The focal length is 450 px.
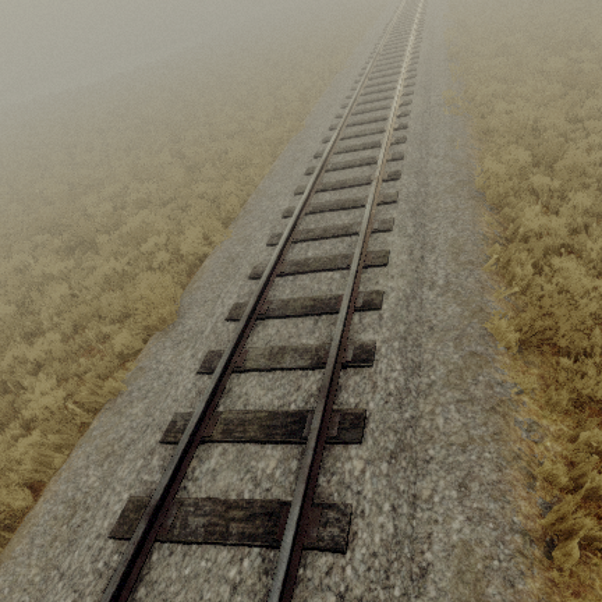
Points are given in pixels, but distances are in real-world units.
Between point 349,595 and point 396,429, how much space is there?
162 cm

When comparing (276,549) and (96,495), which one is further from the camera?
(96,495)

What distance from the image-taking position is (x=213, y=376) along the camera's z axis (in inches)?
235

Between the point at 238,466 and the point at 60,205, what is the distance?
12.6 meters

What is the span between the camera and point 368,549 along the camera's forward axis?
3945mm

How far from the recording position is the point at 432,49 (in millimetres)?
19328

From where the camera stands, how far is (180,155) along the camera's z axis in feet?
57.0

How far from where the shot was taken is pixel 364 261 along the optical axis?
731cm

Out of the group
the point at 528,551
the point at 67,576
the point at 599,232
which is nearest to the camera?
the point at 528,551

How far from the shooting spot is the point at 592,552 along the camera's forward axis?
12.5ft

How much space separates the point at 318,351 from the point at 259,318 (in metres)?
1.39

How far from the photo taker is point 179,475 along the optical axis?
5.12m

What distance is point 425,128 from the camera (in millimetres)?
11713

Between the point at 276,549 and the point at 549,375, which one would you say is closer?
the point at 276,549

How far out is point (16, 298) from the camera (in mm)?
10915

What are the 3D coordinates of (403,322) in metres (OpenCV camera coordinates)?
(1.44, 0.29, 6.06)

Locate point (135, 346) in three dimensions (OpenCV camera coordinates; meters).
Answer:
(-2.80, 0.77, 8.17)

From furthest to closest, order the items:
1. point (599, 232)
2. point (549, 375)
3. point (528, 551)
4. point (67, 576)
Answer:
point (599, 232)
point (549, 375)
point (67, 576)
point (528, 551)

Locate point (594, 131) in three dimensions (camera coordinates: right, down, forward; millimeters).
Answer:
(6700, -3869, 9318)

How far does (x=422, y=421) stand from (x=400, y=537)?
1270mm

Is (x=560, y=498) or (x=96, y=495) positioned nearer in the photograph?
(x=560, y=498)

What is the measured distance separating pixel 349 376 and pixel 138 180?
12865mm
